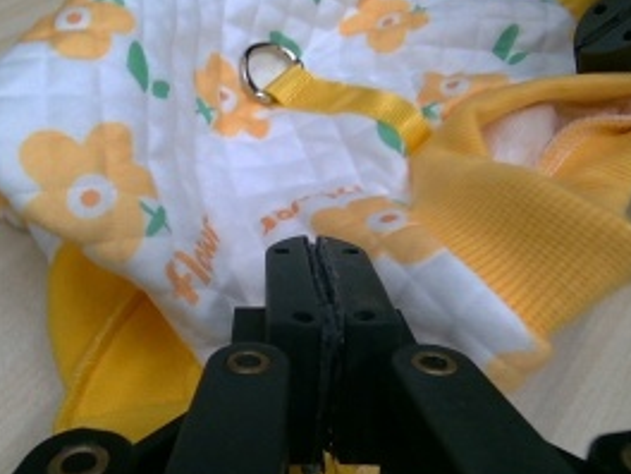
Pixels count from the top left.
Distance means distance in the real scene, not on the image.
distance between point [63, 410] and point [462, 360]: 7.3 cm
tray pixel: no tray in this image
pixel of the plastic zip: can't see any plastic zip
